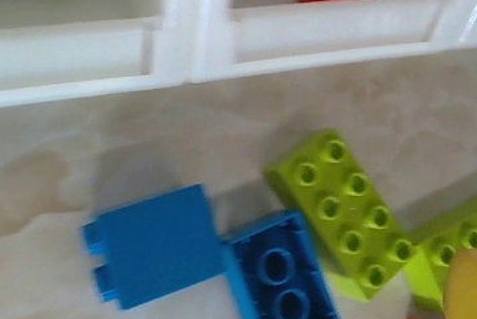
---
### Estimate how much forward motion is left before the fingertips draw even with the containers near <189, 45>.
around 9.8 cm

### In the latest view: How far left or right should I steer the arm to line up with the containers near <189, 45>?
0.7 cm to the left

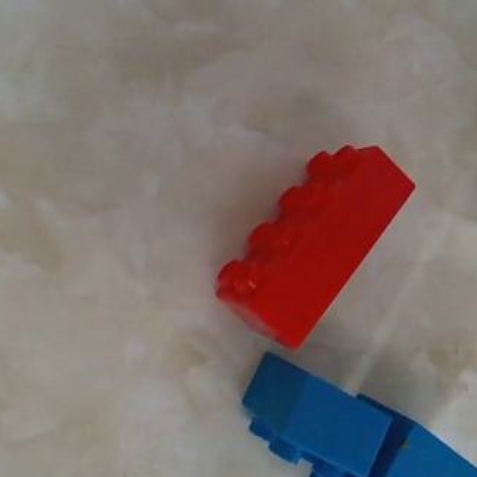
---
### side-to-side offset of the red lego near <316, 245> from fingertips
2.9 cm to the right

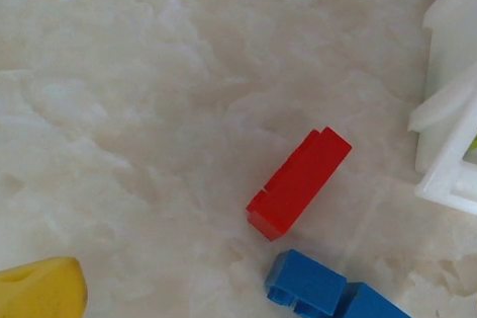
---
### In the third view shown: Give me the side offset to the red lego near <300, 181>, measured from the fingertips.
1.0 cm to the right

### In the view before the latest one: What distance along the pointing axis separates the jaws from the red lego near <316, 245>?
around 7.2 cm

